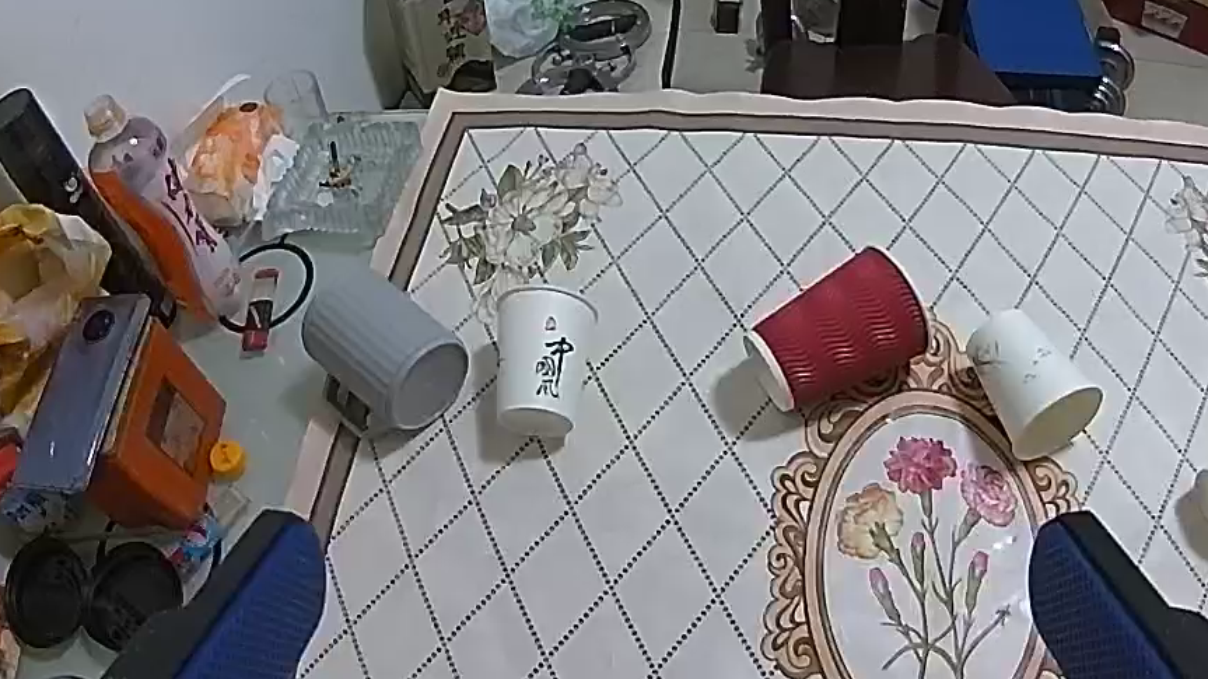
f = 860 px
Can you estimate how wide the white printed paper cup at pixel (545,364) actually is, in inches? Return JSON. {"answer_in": 2.4}
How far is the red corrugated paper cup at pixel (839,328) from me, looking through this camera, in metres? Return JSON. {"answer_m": 0.564}
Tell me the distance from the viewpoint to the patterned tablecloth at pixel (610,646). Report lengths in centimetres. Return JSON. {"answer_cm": 50.2}
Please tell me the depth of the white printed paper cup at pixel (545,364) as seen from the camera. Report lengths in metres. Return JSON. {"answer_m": 0.574}
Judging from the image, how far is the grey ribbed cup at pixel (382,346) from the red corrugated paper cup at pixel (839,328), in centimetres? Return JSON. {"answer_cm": 30.9}
